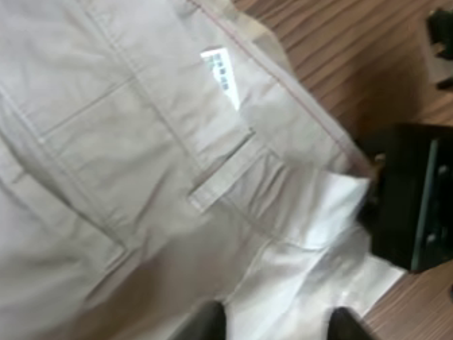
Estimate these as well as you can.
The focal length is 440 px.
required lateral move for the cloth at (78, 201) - Left.
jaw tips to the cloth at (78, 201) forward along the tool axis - 0.140 m.
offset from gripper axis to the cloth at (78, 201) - 0.113 m left, 0.052 m down.
